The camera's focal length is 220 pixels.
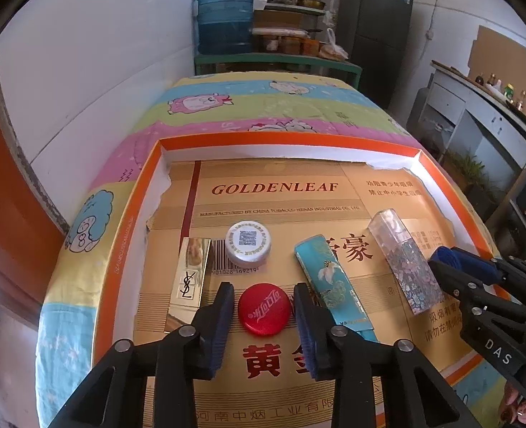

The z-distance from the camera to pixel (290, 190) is 191 millimeters.
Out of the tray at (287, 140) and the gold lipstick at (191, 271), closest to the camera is the gold lipstick.
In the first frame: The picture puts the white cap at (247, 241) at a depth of 135 millimeters.
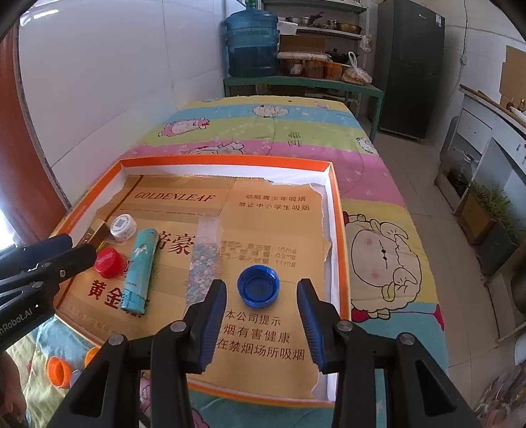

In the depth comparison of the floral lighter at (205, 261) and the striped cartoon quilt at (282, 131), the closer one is the floral lighter.
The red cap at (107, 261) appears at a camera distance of 160 millimeters.
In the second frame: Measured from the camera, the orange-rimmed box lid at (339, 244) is 159 millimeters away.
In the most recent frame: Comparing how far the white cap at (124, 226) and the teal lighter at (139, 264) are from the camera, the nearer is the teal lighter.
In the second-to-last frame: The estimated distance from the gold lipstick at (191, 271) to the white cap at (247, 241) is 39 millimeters.
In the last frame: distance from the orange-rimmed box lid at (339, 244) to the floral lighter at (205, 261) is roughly 103 millimeters
